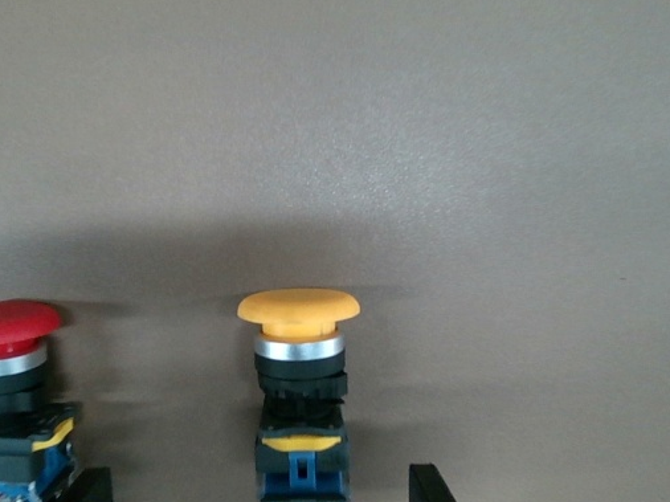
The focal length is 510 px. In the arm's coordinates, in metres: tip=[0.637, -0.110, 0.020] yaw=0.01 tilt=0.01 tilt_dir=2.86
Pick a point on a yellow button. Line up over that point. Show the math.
Yellow button: at (298, 413)
Spot straight below the gripper: (260, 476)
Offset right in the picture ≈ 0.012 m
Offset up in the picture ≈ 0.020 m
Picture right, in the arm's axes = (cos(yaw), sin(yaw)) = (cos(0.01), sin(0.01)) = (1.000, 0.010)
Picture up, in the arm's axes = (-sin(yaw), cos(yaw)) = (-0.010, 1.000)
Move = offset right · picture right + offset up · picture up = 0.012 · (1.000, 0.010) + 0.020 · (-0.010, 1.000) = (0.012, 0.020) m
Goal = tip + move = (0.637, -0.110) + (0.012, 0.020) = (0.649, -0.090) m
Length of the move = √(0.012² + 0.020²) = 0.023 m
Lined up before moving (within 0.02 m)? 0.023 ≥ 0.02, so no
